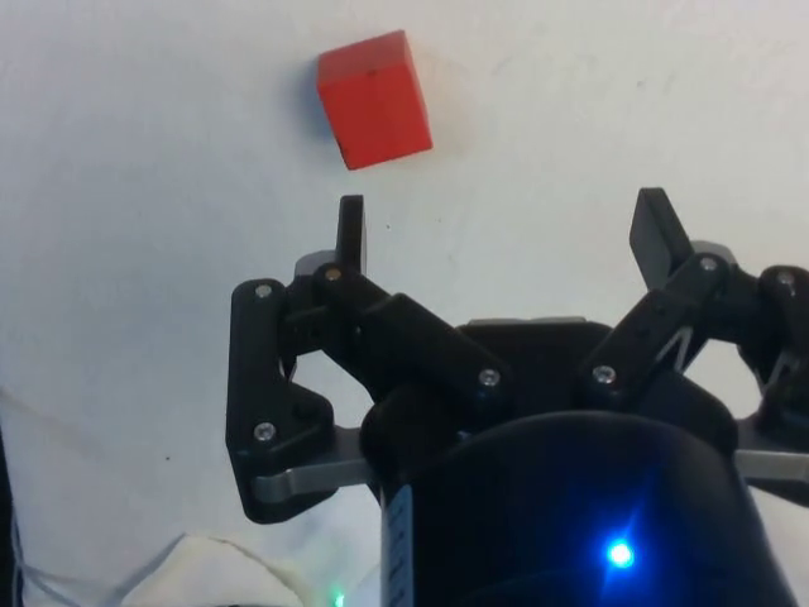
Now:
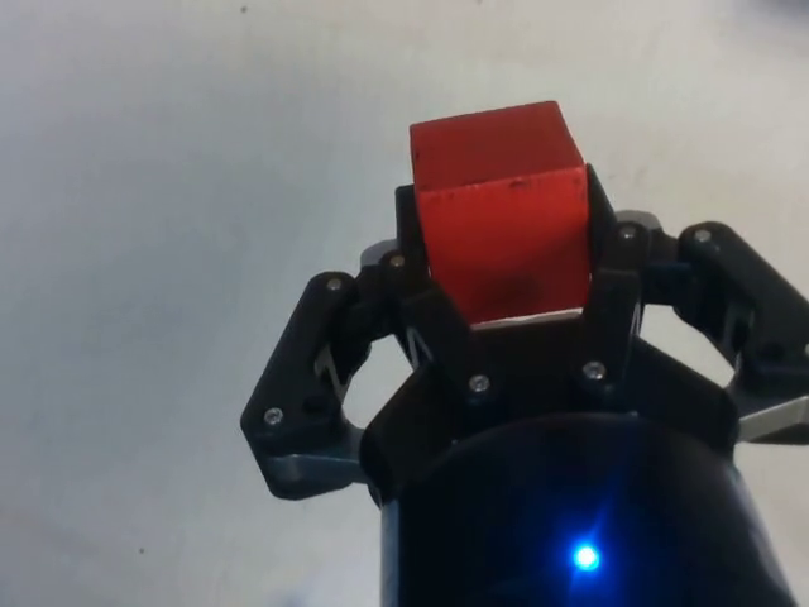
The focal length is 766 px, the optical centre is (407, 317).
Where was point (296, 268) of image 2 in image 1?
[331, 169]
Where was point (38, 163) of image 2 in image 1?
[88, 49]
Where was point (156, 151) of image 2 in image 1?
[201, 40]
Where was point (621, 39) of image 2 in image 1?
out of view
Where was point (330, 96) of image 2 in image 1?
out of view
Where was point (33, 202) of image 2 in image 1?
[81, 89]
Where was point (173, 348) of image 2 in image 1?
[209, 248]
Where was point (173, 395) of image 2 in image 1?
[206, 297]
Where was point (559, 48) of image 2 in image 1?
out of view
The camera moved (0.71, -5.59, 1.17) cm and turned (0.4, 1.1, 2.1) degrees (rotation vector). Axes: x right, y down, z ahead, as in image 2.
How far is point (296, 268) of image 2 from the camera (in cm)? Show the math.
Same point in image 1: (331, 169)
Lens distortion: small
Corrected for the turn = (331, 169) rotated by (-0.4, -1.1, -2.1) degrees = (311, 177)
Parallax in y = 177 - 268 = -91 px
Pixels from centre = 177 - 317 = -140 px
Depth = (focal length × move down - pixels from centre × move ahead) / parallax = (766 × (-5.59) - (-140) × 1.17) / (-91) = (-4281.94 - (-163.8)) / (-91) = -4118.14 / (-91) = 45.3 cm
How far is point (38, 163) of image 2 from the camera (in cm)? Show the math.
Same point in image 1: (88, 49)
Lens distortion: small
Corrected for the turn = (88, 49) rotated by (-0.4, -1.1, -2.1) degrees = (62, 65)
Parallax in y = 65 - 163 = -98 px
Pixels from centre = 65 - 317 = -252 px
Depth = (focal length × move down - pixels from centre × move ahead) / parallax = (766 × (-5.59) - (-252) × 1.17) / (-98) = (-4281.94 - (-294.84)) / (-98) = -3987.1 / (-98) = 40.7 cm
